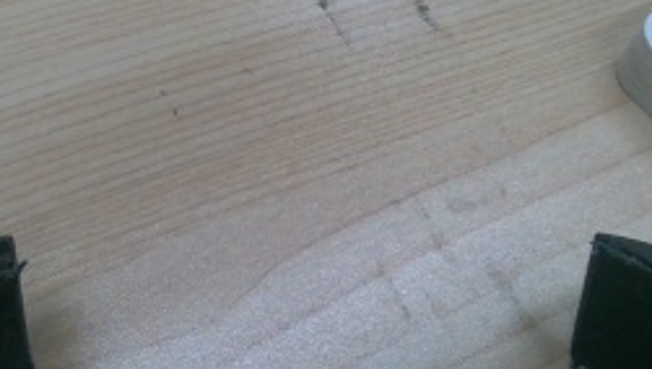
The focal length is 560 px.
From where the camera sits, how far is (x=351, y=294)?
0.334 ft

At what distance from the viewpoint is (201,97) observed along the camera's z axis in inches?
4.69

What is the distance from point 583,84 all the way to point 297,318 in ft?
0.272

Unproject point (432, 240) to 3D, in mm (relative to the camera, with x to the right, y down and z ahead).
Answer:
(19, 11, 109)

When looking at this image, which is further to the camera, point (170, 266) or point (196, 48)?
point (196, 48)

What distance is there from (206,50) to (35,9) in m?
0.043

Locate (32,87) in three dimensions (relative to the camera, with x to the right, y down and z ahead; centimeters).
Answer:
(-6.4, -2.1, 11.5)

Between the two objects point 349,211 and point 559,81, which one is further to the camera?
point 559,81

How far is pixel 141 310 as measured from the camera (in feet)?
0.311

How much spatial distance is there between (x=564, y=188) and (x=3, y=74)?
120mm

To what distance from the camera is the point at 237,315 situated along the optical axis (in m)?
0.097

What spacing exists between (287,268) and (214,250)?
0.014 m

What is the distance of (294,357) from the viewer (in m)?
0.095

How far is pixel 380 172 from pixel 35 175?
0.069 m

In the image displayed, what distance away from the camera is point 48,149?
108 millimetres

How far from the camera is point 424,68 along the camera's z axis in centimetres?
13.0

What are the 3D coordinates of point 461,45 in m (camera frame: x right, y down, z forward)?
(0.030, -0.031, 0.135)

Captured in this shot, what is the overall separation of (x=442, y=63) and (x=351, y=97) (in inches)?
0.91

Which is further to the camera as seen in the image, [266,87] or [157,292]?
[266,87]

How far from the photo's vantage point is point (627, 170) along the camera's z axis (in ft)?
0.405

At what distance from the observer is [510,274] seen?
108 millimetres
